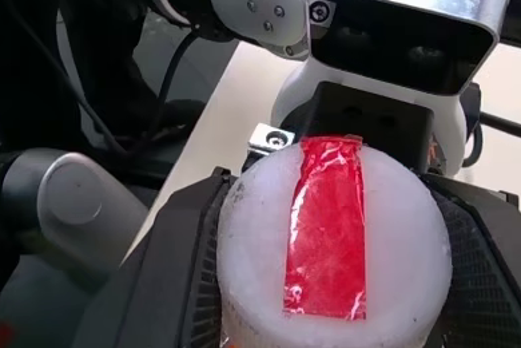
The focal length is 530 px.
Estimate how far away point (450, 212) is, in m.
0.09
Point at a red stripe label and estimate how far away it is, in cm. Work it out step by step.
Location: (325, 263)
Opposite edges: (290, 228), (364, 228)
Size in the image = 364 - 290 = 74 px
Real size ≈ 1.1 cm
Distance from the camera = focal length * real size / size in the image = 530 * 1.1 / 74 = 7.9 cm
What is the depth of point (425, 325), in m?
0.07
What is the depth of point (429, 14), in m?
0.10
